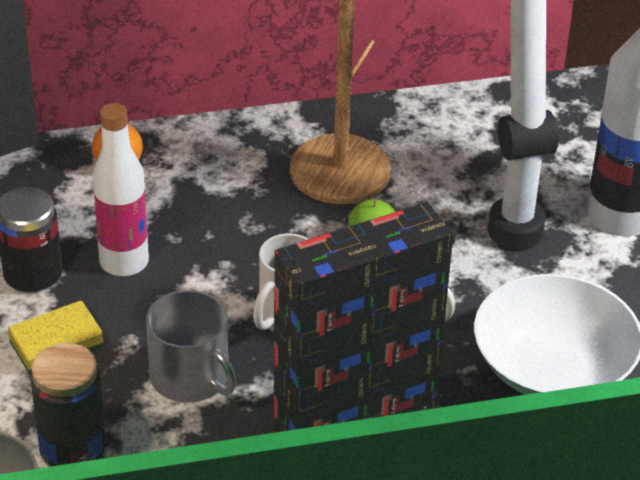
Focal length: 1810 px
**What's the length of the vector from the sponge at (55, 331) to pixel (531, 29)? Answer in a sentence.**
It's about 0.65 m.

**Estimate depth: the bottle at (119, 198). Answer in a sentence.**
Its depth is about 2.10 m.

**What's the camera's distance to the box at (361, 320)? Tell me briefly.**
About 1.87 m.

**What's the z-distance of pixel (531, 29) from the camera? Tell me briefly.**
Maybe 2.07 m.

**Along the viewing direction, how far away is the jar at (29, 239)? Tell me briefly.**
Maybe 2.10 m.

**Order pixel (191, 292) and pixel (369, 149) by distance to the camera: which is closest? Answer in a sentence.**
It's pixel (191, 292).

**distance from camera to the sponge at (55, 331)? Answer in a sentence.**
The camera is 2.08 m from the sponge at (55, 331).

